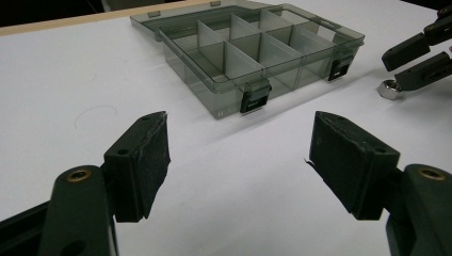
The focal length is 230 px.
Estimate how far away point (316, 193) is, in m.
0.165
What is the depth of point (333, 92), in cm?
25.5
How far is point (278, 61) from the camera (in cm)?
24.8
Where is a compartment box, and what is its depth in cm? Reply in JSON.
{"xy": [291, 56], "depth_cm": 23.1}
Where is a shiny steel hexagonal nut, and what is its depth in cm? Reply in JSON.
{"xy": [388, 89], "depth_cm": 24.6}
